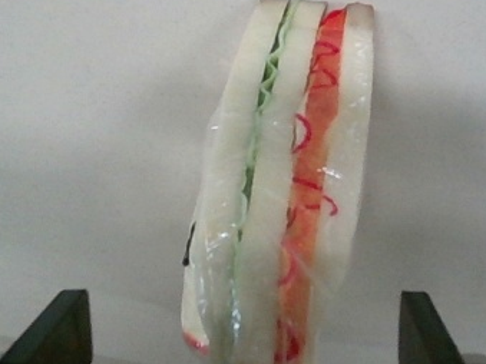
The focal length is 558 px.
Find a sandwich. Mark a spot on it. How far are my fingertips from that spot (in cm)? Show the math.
Where the fingertips would meet: at (249, 301), depth ≈ 16.3 cm
Sandwich: at (280, 202), depth ≈ 16.4 cm
Forward = object depth - fingertip depth = 16.4 - 16.3 = 0.1 cm
Right of the fingertips ≈ 0.9 cm
Down from the fingertips ≈ -2.9 cm
Distance = sqrt(forward^2 + right^2 + down^2) = sqrt(0.1^2 + 0.9^2 + (-2.9)^2) = 3.0 cm
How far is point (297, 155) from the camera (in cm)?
16.8
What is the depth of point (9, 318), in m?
0.264
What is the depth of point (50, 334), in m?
0.126
